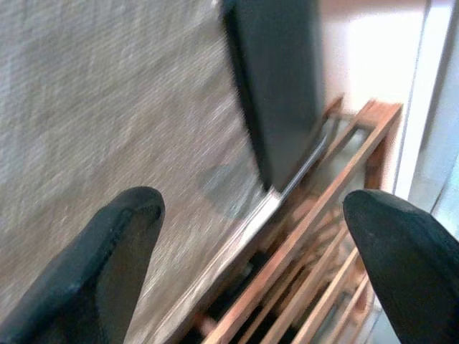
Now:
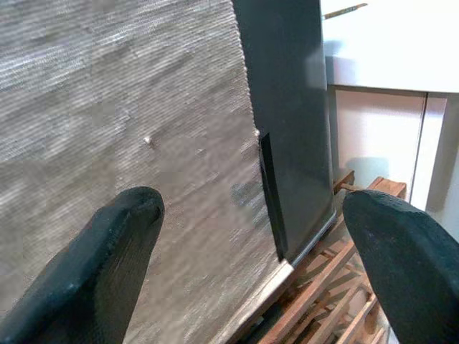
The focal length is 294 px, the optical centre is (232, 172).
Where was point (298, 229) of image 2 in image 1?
[283, 155]
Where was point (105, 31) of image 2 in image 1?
out of view
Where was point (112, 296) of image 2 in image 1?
on the gripper
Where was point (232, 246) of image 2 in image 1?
[195, 170]
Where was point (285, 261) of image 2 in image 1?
[268, 196]
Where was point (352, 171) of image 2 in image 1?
[341, 97]
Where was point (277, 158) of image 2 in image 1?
[250, 41]
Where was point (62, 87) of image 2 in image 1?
out of view
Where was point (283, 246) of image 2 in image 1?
[266, 176]
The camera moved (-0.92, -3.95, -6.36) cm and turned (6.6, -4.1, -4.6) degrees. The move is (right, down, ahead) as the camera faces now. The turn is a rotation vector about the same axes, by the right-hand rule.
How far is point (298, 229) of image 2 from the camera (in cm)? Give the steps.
Same point in image 1: (283, 155)
Lens distortion: small
With the camera's turn undone = (283, 155) rotated by (-6.6, 4.1, 4.6) degrees = (305, 194)
Parallax in y = 194 - 229 = -35 px
Pixels from centre = 194 - 172 = 22 px
Depth = (focal length * move down - pixels from centre * move ahead) / parallax = (294 * (-3.95) - 22 * (-6.36)) / (-35) = (-1161.3 - (-139.92)) / (-35) = -1021.38 / (-35) = 29.2 cm
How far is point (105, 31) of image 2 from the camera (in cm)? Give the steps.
Same point in image 1: out of view, so can't triangulate
Depth ~ 11.8 cm
